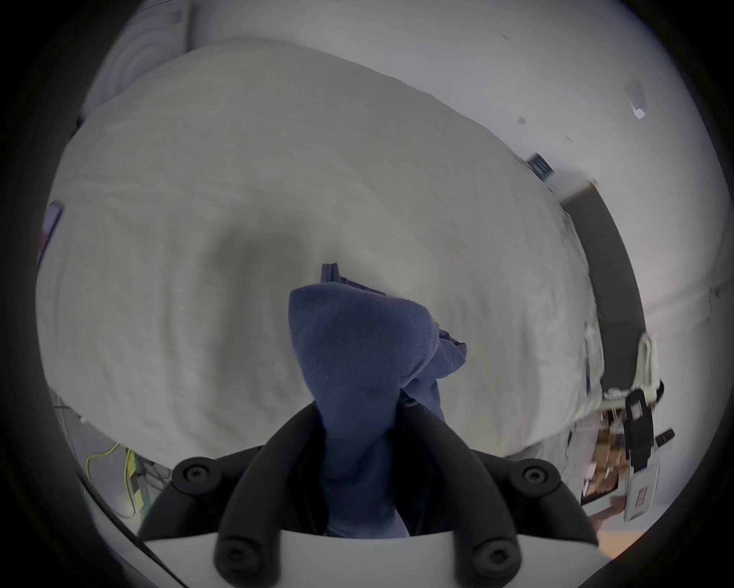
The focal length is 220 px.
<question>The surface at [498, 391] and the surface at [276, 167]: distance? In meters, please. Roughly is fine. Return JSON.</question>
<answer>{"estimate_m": 0.48}</answer>
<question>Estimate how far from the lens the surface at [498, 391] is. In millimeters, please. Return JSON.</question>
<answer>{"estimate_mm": 298}</answer>
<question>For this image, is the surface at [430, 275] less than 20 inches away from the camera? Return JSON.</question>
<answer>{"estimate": true}</answer>
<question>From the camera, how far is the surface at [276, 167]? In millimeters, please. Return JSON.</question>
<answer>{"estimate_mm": 239}</answer>
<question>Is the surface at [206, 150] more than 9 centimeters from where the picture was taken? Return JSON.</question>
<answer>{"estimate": true}</answer>
